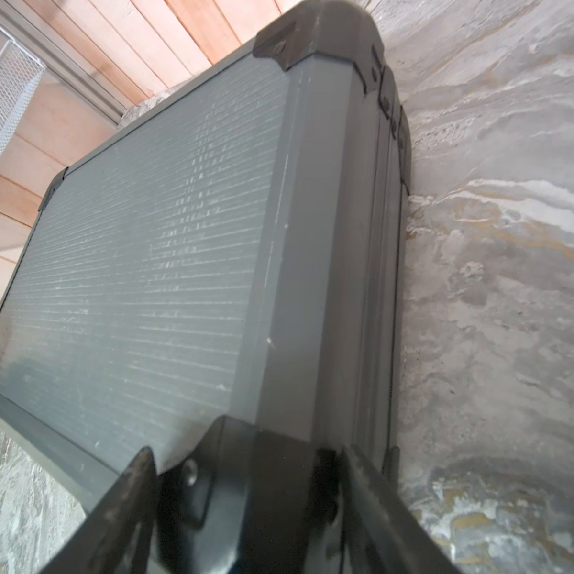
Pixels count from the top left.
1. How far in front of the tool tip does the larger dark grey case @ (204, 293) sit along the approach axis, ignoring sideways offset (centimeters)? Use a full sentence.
To be level with the larger dark grey case @ (204, 293), the gripper must still advance 4.2cm.
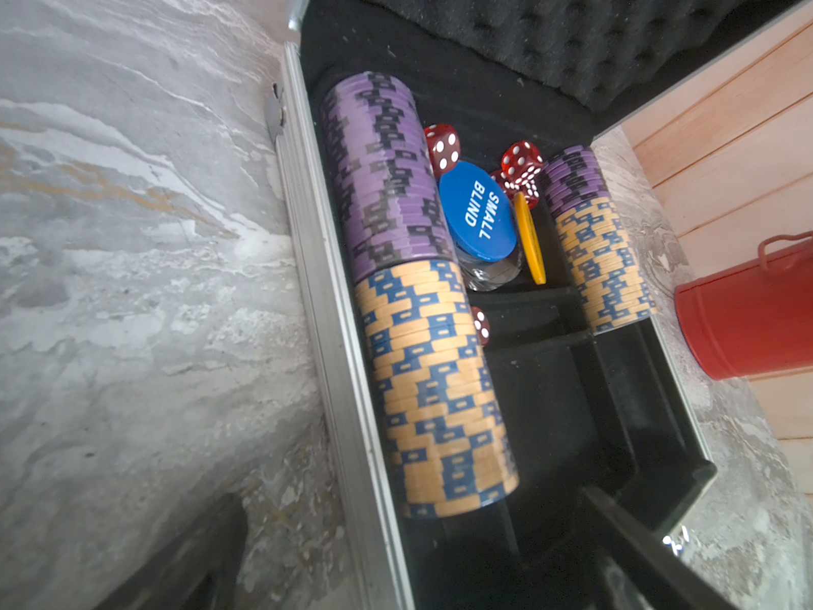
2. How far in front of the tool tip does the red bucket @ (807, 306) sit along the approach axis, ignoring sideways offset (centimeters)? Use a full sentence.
To be level with the red bucket @ (807, 306), the gripper must still advance 16.0cm.
